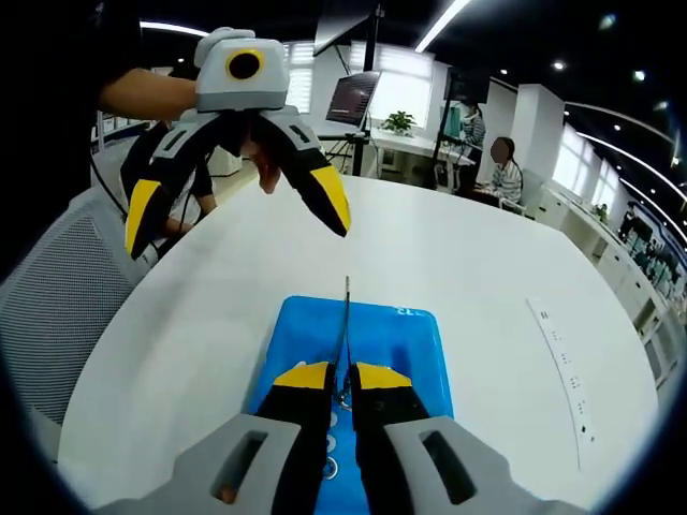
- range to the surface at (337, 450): 12 cm
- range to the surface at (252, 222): 37 cm
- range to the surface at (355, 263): 31 cm
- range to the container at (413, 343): 18 cm
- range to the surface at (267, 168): 20 cm
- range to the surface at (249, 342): 19 cm
